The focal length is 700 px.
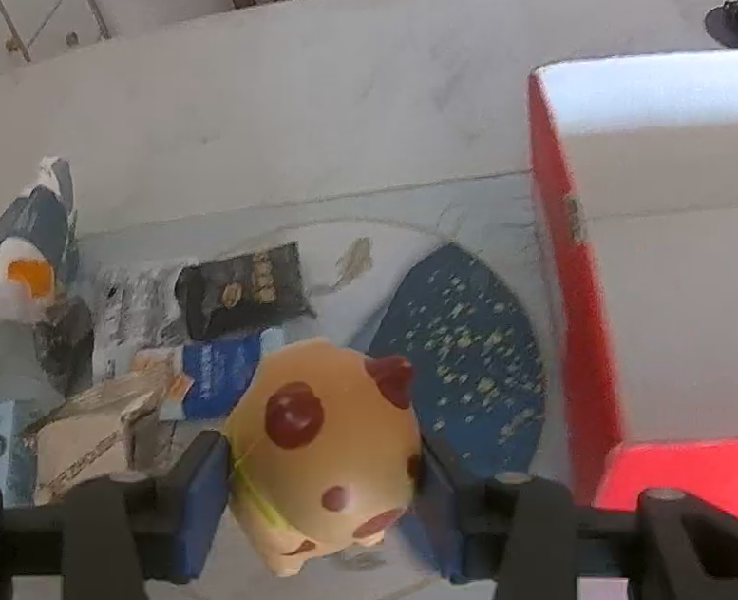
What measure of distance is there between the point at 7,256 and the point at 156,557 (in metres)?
0.35

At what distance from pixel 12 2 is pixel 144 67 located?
0.57 metres

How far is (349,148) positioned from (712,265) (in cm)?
25.8

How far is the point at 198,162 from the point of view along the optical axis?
20.27 inches

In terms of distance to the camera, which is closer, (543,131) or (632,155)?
(543,131)

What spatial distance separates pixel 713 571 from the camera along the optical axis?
79 mm

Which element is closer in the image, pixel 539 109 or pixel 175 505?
pixel 175 505

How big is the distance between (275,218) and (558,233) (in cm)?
20.6

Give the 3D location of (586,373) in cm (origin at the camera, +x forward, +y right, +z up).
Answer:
(25.9, 8.3, -2.8)

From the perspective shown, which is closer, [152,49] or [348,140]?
[348,140]

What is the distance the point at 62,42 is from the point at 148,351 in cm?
101.1

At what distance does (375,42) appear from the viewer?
57.6cm

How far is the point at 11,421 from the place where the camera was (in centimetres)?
35.0

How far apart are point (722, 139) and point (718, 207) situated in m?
0.05

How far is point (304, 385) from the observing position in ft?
0.42

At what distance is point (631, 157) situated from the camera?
0.37m

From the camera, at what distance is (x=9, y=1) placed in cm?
97.2

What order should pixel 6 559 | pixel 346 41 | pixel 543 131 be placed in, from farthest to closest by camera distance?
1. pixel 346 41
2. pixel 543 131
3. pixel 6 559

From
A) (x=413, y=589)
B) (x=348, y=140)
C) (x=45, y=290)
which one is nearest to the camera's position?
(x=413, y=589)

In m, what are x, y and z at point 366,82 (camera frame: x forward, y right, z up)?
(0.542, -0.001, 0.172)

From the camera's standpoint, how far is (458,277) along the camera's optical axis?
0.40 m

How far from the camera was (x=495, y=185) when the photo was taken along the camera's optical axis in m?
0.44

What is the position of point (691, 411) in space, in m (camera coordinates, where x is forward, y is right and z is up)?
(0.319, 0.158, -0.055)
